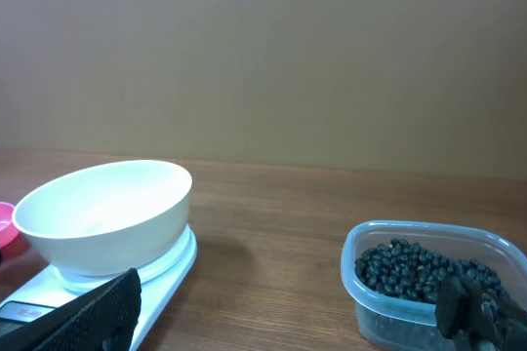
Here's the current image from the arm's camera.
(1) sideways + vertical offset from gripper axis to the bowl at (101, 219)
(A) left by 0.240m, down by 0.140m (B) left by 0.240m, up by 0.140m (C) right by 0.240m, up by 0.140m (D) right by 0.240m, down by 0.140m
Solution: A
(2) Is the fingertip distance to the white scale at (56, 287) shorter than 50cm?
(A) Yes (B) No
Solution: A
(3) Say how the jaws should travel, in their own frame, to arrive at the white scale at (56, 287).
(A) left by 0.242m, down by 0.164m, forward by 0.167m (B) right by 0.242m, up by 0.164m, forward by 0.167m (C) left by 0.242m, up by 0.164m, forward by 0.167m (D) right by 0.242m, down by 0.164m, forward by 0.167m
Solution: A
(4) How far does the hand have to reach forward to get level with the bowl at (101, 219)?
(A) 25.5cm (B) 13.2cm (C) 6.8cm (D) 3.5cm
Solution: A
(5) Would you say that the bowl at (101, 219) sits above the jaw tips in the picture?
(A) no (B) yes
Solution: B
